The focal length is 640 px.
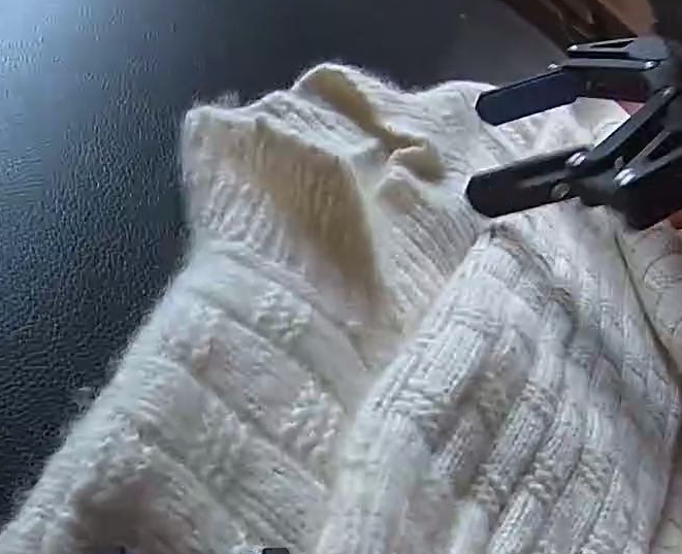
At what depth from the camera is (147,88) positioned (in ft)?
0.726

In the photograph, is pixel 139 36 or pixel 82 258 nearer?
pixel 82 258

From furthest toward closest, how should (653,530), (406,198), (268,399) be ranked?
(406,198)
(653,530)
(268,399)

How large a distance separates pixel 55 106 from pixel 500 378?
0.165m

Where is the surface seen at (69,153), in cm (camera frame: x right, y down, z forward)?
(-8.1, -4.1, 18.1)

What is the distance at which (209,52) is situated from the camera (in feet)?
0.857

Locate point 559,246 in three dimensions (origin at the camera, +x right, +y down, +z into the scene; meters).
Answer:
(0.093, -0.016, 0.259)

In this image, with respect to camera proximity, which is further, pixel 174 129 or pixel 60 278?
pixel 174 129

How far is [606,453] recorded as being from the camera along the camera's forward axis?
19.4cm

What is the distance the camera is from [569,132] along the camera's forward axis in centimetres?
35.5

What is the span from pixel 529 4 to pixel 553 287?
276.7 cm

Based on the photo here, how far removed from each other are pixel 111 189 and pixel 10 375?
0.233 ft

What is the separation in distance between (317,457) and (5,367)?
0.076 metres

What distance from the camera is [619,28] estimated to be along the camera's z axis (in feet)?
8.215

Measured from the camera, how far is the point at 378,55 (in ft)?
1.138

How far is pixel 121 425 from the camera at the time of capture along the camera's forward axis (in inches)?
4.87

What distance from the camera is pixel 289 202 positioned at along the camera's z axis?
0.189m

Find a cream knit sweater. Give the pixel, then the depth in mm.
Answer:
[467,399], 173 mm
